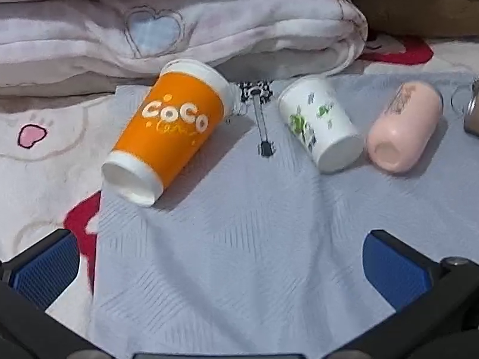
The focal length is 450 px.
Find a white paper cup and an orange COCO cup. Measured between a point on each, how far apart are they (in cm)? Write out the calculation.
White paper cup: at (311, 110), depth ~ 41.2 cm
Orange COCO cup: at (188, 99), depth ~ 40.8 cm
Offset in the image plane ~ 11.5 cm
Depth offset = 41.2 - 40.8 = 0.4 cm
Straight-line distance = sqrt(offset in the image plane**2 + depth offset**2) = sqrt(11.5**2 + 0.4**2) = 11.5 cm
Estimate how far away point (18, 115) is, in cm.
49.5
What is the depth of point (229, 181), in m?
0.420
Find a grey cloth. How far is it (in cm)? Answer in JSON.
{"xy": [245, 257], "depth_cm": 35.7}
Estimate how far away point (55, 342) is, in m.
0.066
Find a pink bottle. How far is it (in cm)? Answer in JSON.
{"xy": [397, 139], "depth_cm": 39.6}
